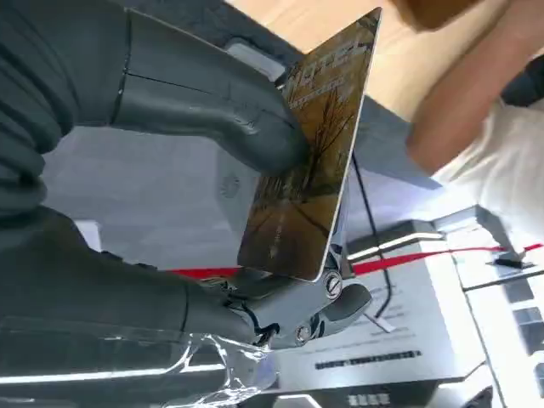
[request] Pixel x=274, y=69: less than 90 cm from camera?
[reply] No
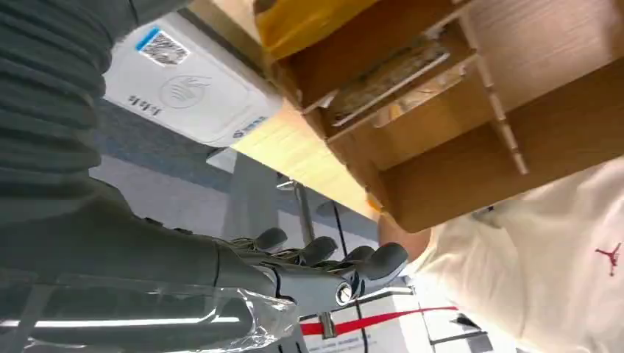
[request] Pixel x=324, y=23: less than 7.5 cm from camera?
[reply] No
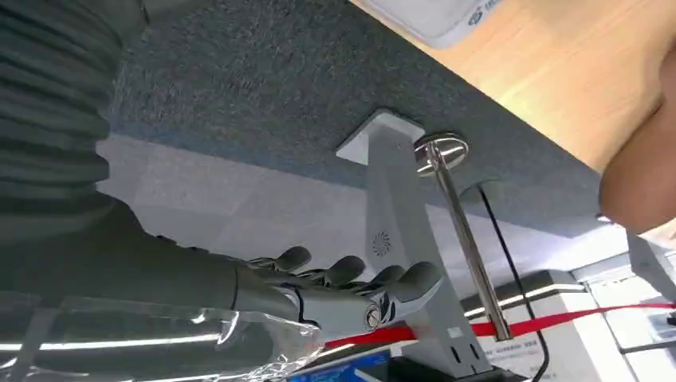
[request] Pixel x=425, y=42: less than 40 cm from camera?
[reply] Yes
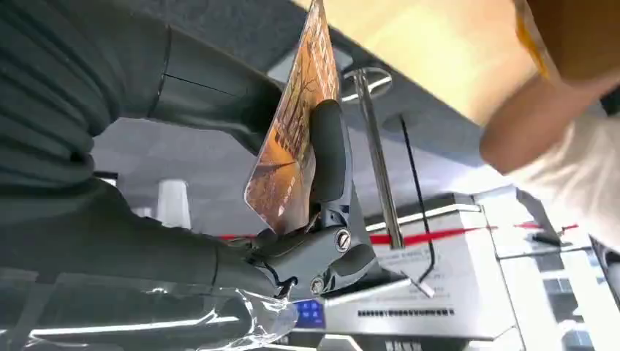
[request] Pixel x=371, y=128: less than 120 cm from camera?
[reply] No
